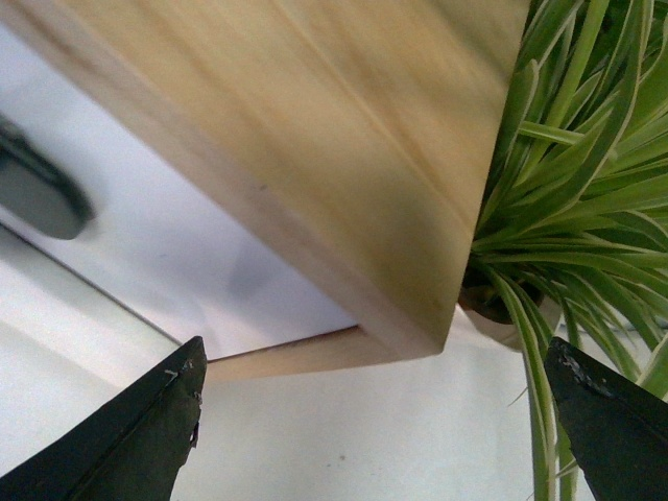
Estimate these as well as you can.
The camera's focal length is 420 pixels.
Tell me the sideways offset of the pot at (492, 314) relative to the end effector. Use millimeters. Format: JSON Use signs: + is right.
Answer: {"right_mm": 83}
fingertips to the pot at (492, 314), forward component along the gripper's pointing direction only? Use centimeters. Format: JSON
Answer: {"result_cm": 11.6}
